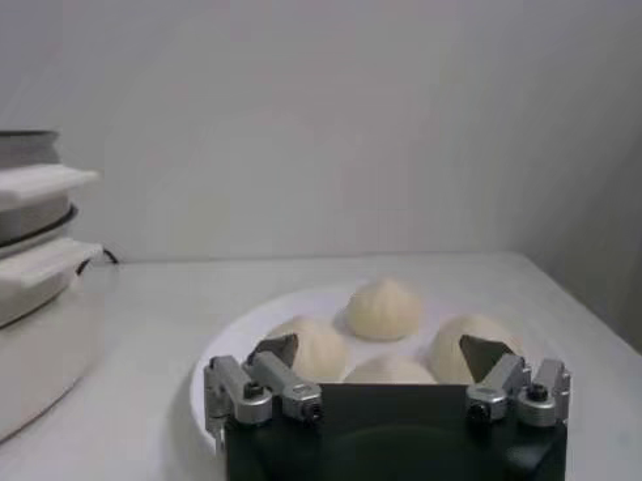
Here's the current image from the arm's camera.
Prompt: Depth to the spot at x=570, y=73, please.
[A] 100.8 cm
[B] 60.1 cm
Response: [B] 60.1 cm

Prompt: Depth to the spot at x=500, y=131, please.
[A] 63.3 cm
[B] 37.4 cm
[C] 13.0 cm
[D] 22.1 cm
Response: [A] 63.3 cm

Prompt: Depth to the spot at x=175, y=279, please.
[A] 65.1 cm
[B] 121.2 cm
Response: [A] 65.1 cm

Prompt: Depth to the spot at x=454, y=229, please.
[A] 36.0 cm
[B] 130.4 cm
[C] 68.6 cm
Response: [C] 68.6 cm

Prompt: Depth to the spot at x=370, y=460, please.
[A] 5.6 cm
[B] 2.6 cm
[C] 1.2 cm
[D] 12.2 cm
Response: [D] 12.2 cm

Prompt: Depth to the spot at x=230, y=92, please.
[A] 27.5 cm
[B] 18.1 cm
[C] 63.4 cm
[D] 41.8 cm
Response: [C] 63.4 cm

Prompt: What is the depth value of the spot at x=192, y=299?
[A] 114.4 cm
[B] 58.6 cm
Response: [B] 58.6 cm

